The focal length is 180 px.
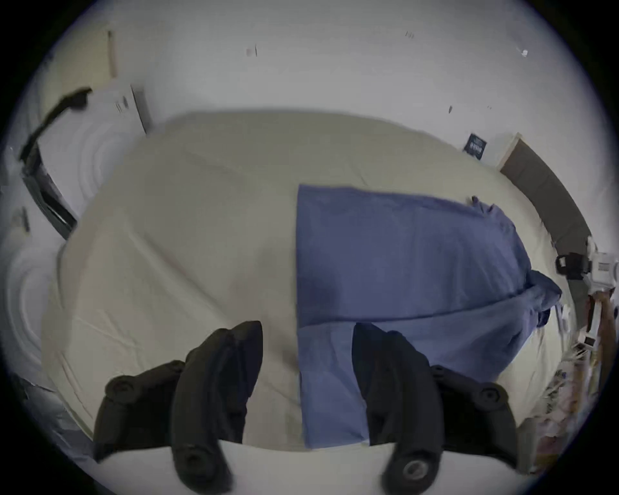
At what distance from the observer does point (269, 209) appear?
0.912 ft

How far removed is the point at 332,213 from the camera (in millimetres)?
280

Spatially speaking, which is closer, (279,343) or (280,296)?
(279,343)

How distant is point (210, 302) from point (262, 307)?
0.066 metres

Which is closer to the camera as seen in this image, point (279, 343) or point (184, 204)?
point (279, 343)

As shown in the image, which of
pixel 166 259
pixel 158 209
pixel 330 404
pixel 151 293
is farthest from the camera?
pixel 158 209

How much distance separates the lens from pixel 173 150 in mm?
388

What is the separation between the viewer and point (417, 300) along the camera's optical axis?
21.3 centimetres

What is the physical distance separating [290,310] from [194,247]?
0.164m

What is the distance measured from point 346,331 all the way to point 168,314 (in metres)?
0.223

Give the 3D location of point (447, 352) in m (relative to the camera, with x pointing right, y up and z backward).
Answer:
(0.185, -0.140, -0.173)

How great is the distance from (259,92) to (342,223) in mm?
791

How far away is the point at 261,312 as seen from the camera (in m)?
0.196

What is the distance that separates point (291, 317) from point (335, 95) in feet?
2.890

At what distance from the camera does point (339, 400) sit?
0.149 m

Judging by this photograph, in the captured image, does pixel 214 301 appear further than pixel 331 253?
No

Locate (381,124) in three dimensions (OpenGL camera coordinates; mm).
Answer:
(307, 529, -626)

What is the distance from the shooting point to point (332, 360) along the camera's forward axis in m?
0.172

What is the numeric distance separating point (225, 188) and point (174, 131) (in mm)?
541

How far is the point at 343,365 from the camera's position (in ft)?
0.557

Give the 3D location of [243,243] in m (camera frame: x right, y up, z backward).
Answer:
(-0.092, 0.007, -0.242)

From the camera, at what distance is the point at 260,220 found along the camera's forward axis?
0.872 feet

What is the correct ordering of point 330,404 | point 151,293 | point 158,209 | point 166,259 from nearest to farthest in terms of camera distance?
point 330,404 < point 151,293 < point 166,259 < point 158,209
